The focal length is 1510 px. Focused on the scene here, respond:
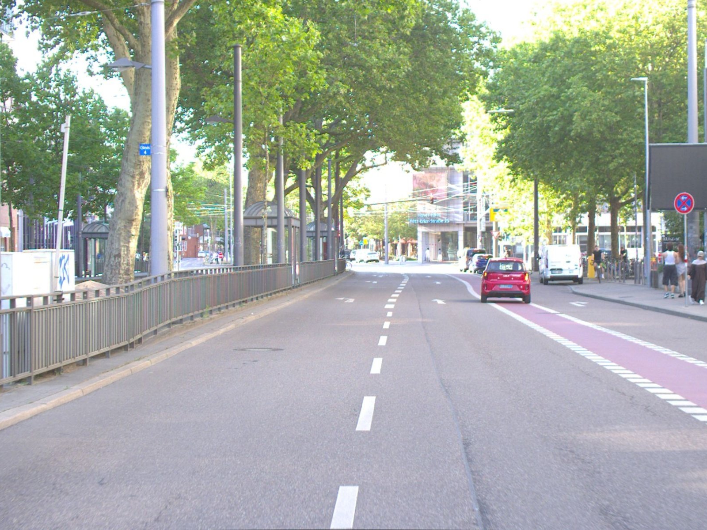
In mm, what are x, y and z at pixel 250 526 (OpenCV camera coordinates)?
(-569, 1429, 8339)

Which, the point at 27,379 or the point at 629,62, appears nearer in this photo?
the point at 27,379

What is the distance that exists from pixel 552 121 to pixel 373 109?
22779 mm

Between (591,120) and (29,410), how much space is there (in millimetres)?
65929

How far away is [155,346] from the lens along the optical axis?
2252 cm

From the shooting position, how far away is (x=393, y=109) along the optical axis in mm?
60876

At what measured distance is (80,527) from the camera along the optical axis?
27.1ft

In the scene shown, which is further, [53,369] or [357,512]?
[53,369]

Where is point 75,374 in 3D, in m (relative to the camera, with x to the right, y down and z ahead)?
(-3.23, 1.27, 17.57)

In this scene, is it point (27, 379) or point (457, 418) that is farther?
point (27, 379)

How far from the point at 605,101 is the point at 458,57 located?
65.5 ft

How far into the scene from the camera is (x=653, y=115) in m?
78.1

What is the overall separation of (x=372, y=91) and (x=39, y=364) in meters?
42.3

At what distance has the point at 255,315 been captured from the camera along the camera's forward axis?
33.4 meters

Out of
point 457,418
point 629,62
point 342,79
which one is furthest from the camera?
point 629,62

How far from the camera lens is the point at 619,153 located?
78.1 metres

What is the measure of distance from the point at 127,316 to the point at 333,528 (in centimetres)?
1313

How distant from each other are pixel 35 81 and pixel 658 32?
3195 centimetres

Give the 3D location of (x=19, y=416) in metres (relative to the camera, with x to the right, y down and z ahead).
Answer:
(-2.87, 1.30, 12.98)

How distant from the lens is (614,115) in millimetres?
77200

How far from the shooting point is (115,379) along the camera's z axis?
16.9 metres

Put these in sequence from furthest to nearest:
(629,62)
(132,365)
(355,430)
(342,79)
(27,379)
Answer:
1. (629,62)
2. (342,79)
3. (132,365)
4. (27,379)
5. (355,430)

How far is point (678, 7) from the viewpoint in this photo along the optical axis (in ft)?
252
